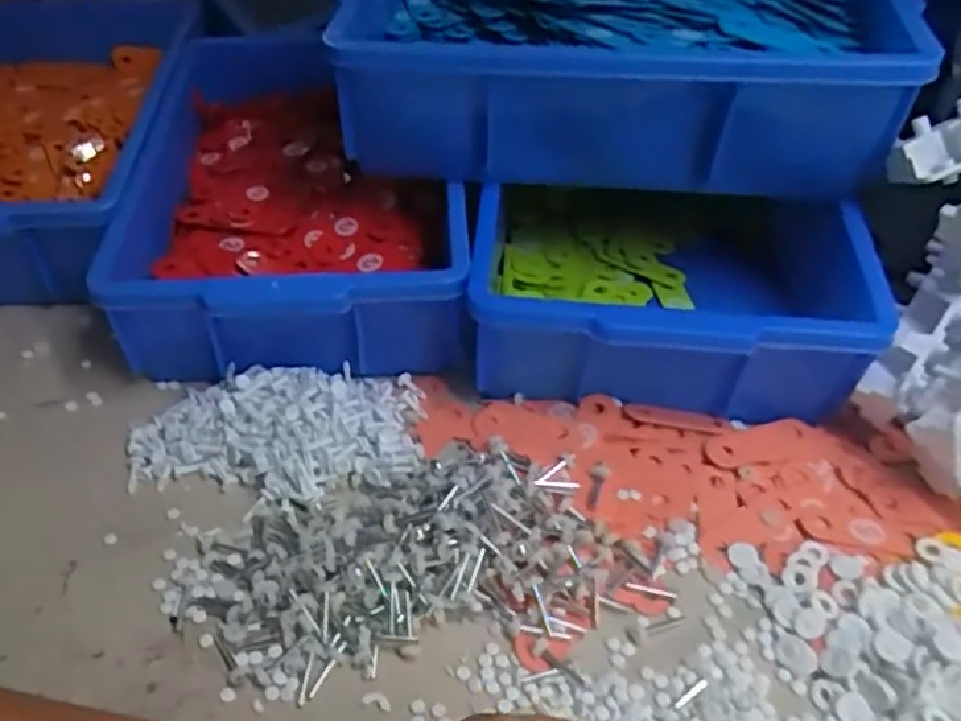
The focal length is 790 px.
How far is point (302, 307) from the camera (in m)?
0.593
